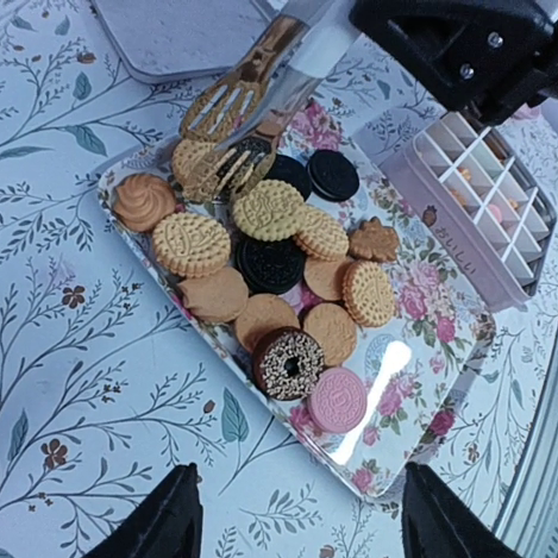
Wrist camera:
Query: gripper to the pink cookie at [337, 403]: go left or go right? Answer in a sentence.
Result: Relative to the gripper, the pink cookie at [337, 403] is on the right.
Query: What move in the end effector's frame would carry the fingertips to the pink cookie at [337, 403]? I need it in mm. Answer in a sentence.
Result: Using the gripper's own axes, the move from the fingertips to the pink cookie at [337, 403] is 23 mm right, 95 mm down and 133 mm forward.
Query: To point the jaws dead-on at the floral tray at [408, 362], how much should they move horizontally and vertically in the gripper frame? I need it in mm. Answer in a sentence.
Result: The in-plane displacement from the gripper axis to the floral tray at [408, 362] amounts to 82 mm right and 100 mm down.
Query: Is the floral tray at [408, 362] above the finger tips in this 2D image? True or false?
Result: True.
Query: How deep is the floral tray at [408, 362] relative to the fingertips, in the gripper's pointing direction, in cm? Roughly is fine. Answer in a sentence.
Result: The approach depth from the fingertips to the floral tray at [408, 362] is about 18 cm.
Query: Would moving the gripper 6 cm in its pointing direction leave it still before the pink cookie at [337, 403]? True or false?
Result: true
